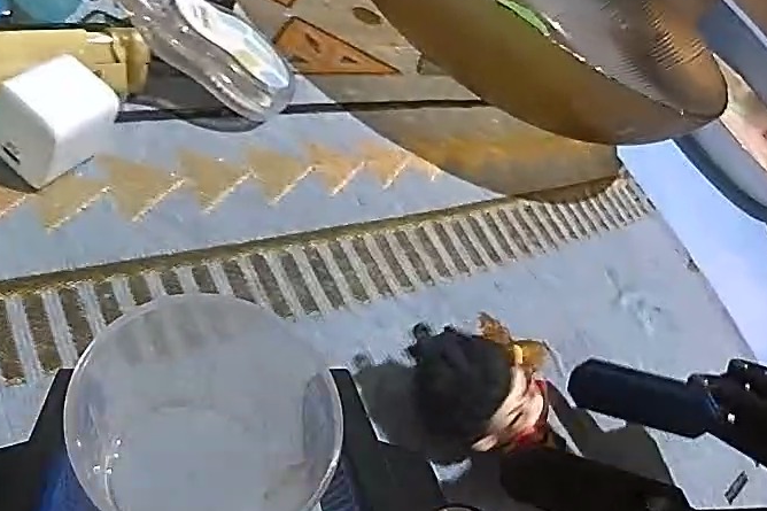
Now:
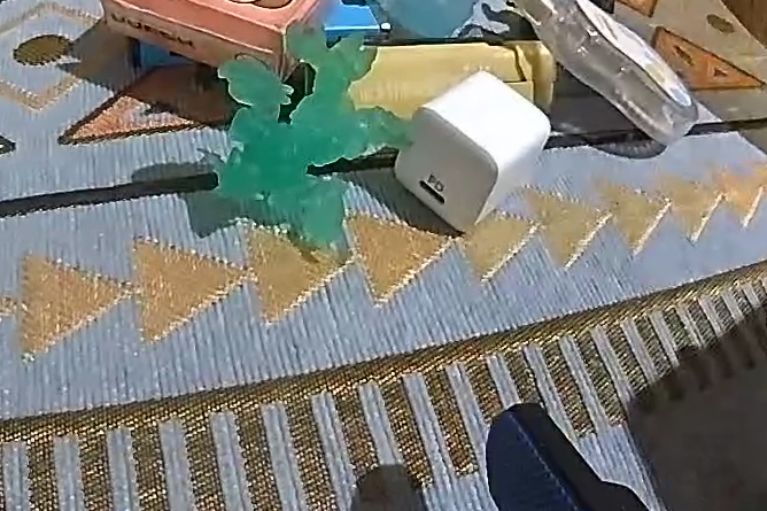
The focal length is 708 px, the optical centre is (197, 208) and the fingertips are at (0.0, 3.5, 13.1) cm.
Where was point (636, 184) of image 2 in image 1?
[221, 154]
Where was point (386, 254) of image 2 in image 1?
out of view
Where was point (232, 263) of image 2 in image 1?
out of view
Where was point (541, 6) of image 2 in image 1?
out of view
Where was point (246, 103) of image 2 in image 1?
out of view
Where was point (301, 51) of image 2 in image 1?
out of view
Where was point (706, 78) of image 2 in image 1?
[331, 64]
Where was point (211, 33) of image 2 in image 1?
out of view
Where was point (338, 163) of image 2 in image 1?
out of view
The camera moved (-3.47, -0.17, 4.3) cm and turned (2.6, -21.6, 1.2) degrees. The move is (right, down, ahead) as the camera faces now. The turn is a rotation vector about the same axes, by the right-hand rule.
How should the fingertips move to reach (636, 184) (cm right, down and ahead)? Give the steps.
In image 1: (221, 154)
Lens distortion: too large to triangulate
Depth ≈ 18.6 cm
Right of the camera ≈ 13.4 cm
Down from the camera ≈ -0.7 cm
Offset = (right, down, depth) - fingertips = (13.4, -0.7, 18.6) - (0.0, 3.5, 13.1) = (13.4, -4.2, 5.5) cm
Would the fingertips close on that exact spot? no
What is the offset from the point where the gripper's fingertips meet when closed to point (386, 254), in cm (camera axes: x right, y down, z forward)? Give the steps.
In image 1: out of view, so can't triangulate
Depth ≈ 16.7 cm
Right of the camera = (x - centre x) · depth / focal length = (386 - 197) · 16.7 / 708 = 4.5 cm
Down from the camera = (y - centre y) · depth / focal length = (254 - 208) · 16.7 / 708 = 1.1 cm
Offset = (right, down, depth) - fingertips = (4.5, 1.1, 16.7) - (0.0, 3.5, 13.1) = (4.5, -2.4, 3.6) cm
Would the fingertips close on that exact spot? no
